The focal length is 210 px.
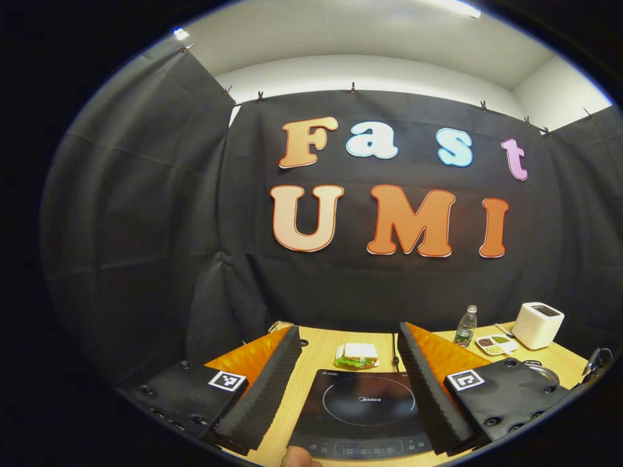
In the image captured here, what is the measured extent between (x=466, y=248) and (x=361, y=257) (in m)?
0.414

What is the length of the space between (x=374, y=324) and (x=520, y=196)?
0.897 meters

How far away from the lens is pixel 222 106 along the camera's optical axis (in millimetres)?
757

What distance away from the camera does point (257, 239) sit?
33.39 inches

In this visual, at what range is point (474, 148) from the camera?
61.1 cm

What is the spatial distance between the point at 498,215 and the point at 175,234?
121.6 centimetres

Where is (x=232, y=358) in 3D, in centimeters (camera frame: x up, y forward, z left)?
(-7.7, 9.0, 4.8)

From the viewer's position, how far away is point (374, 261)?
2.455 ft

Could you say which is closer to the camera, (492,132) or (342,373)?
(342,373)

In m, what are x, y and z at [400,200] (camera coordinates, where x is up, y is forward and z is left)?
(0.144, 0.711, -0.325)

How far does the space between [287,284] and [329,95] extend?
3.219ft

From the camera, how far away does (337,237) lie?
0.774 meters

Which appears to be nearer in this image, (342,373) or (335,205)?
(342,373)

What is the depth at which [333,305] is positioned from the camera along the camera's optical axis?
79.9cm

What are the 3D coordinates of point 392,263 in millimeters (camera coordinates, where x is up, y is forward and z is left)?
(-127, 729, -303)

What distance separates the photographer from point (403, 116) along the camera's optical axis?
70.2 cm

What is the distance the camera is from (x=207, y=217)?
2.553 ft

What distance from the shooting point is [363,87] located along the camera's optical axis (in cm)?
75.3

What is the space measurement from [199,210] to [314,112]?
670mm

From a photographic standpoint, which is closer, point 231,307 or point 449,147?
point 449,147

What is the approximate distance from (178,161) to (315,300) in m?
0.823
